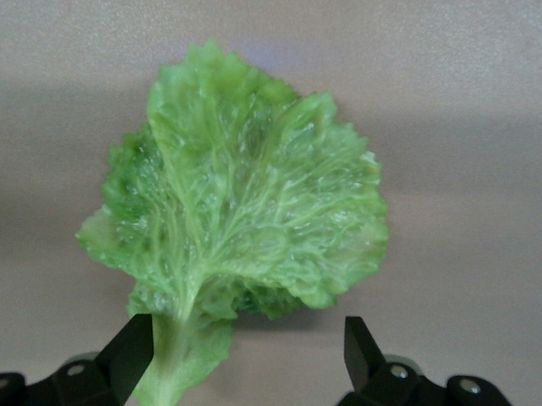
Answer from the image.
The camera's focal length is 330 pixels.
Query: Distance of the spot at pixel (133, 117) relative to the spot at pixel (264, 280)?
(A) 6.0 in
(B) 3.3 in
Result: (B) 3.3 in
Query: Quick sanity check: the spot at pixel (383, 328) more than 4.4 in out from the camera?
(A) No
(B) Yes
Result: (B) Yes
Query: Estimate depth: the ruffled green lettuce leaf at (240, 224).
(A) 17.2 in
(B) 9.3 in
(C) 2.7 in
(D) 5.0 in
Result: (D) 5.0 in
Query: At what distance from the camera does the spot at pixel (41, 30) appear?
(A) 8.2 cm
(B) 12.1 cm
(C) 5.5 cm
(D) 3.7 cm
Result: (B) 12.1 cm
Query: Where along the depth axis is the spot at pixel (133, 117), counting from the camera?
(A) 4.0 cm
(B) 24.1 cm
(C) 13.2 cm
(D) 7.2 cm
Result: (C) 13.2 cm
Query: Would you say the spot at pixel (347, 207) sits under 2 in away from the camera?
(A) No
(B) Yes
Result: (A) No
